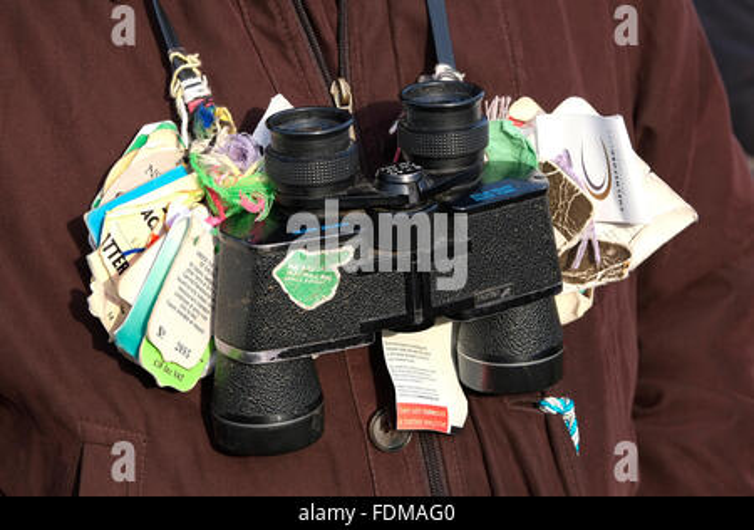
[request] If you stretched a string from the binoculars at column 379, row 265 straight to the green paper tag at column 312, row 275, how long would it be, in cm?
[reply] 4cm
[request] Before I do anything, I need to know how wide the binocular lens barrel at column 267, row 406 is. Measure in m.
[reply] 0.06m
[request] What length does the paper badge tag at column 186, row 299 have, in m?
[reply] 0.08m
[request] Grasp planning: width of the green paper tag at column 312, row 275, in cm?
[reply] 4cm
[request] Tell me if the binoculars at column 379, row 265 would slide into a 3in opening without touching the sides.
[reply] no
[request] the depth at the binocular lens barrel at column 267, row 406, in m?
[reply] 0.75m
